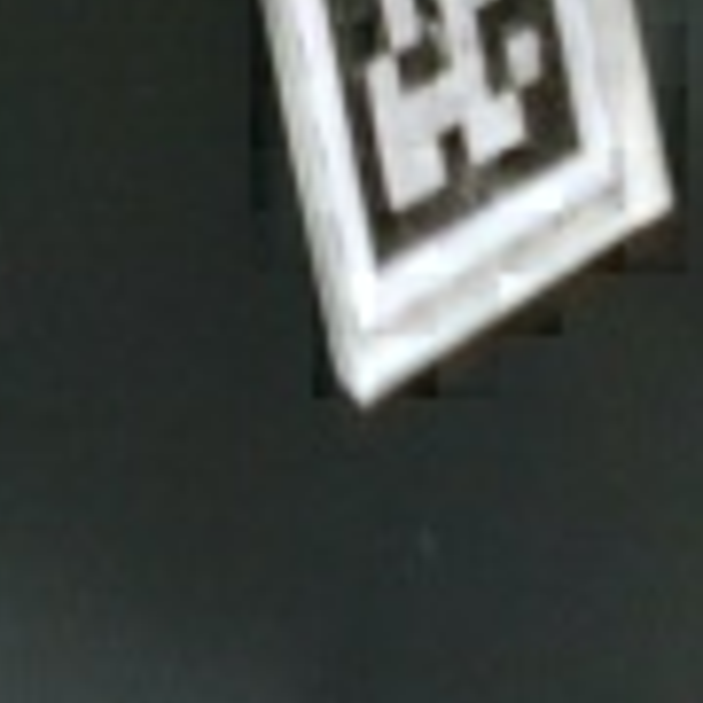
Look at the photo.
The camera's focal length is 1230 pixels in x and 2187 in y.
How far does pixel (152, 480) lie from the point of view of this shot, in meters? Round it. 0.14 meters.
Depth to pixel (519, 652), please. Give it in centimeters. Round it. It's about 14 centimeters away.
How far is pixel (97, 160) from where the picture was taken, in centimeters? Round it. It's roughly 14 centimeters from the lens.
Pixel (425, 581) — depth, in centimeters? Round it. Maybe 14 centimeters.
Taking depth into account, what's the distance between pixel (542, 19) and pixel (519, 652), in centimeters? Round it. Roughly 5 centimeters.
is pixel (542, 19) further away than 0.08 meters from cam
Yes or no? yes
